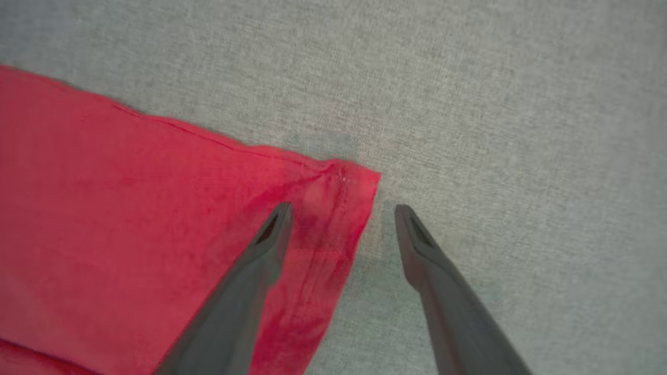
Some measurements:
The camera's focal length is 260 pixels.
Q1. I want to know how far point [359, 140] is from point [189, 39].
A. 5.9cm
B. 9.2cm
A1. B.

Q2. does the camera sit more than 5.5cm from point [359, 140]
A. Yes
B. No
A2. A.

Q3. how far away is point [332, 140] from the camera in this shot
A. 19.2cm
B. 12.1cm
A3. B.

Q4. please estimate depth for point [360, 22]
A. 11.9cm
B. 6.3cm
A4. A.

